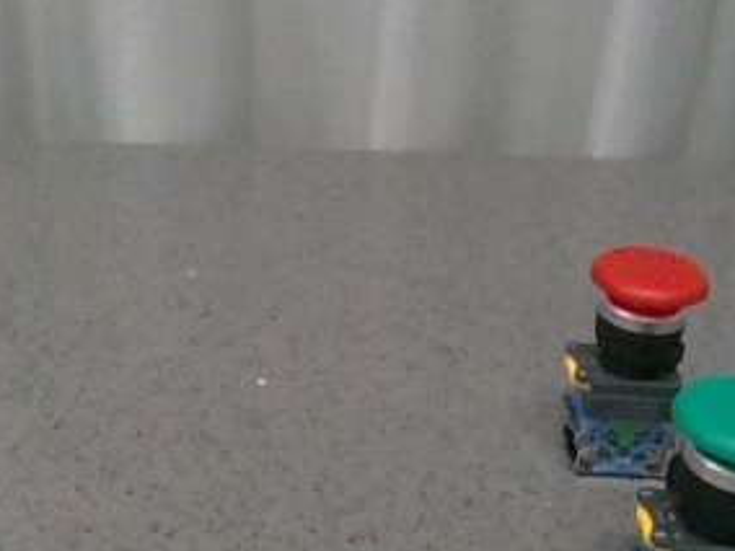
> Quick check: how far is the green button located at [731, 510] from the red button located at [640, 355] in centimeters? Digits only.
8.6
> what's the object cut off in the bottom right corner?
a green push button
> What distance is the red button located at [640, 355] from the camera at in centimeters? Digits only.
35.1
> Depth reading at the surface at [179, 425] in centimeters? Digits only.
38.6
> Need the closer of the surface at [373, 37] and the green button located at [731, 510] to the camera.
green button located at [731, 510]
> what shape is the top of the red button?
round, like a mushroom cap
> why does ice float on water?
ice is less dense than liquid water, so it floats.
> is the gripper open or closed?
you can't tell, since no gripper is visible in the photo.
